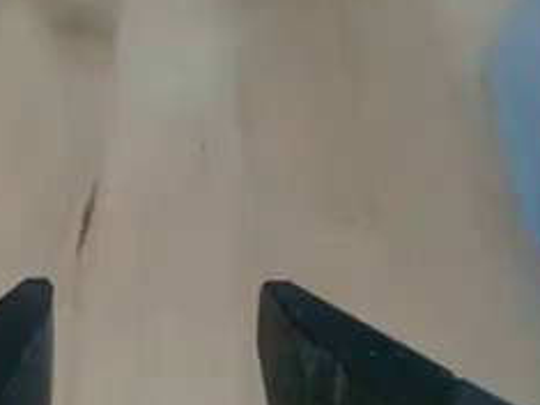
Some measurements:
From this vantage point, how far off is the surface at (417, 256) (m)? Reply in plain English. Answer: Seen from the camera, the surface at (417, 256) lies at a depth of 0.263 m.
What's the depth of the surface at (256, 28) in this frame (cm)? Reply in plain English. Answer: The surface at (256, 28) appears at a camera distance of 30.8 cm.
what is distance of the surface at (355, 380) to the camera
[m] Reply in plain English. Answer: The camera sees the surface at (355, 380) at a depth of 0.084 m.
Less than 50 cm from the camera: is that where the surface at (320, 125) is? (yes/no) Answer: yes
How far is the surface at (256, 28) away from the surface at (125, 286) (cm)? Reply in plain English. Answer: The straight-line distance between the surface at (256, 28) and the surface at (125, 286) is 13.4 cm.
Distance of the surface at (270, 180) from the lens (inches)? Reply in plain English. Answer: Measured from the camera, the surface at (270, 180) is 10.4 in away.
